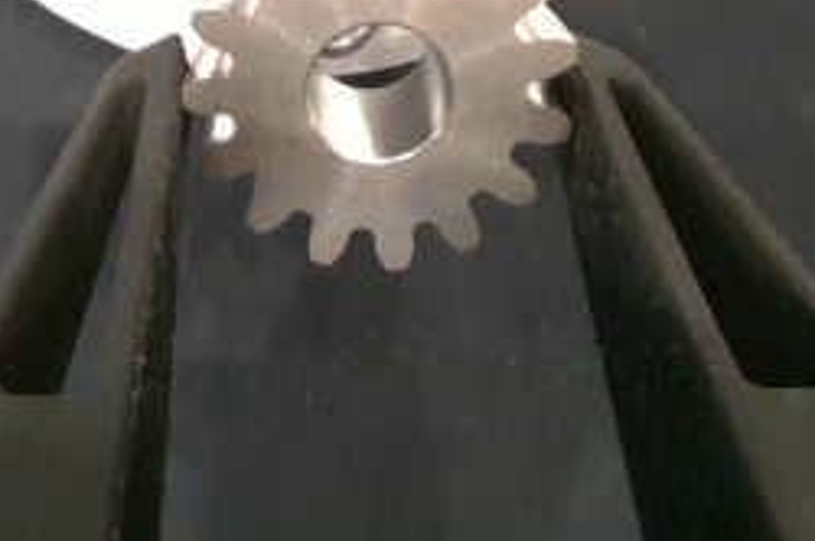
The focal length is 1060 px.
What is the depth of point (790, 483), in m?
0.068
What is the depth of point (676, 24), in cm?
16.6
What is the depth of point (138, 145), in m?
0.099
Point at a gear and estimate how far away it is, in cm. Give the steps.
Pixel: (396, 83)
Edges: (193, 59), (544, 92)
Apparent size = sqrt((544 - 193)^2 + (92 - 59)^2) = 353 px
True size ≈ 3.7 cm
Distance = focal length * true size / apparent size = 1060 * 3.7 / 353 = 11.1 cm
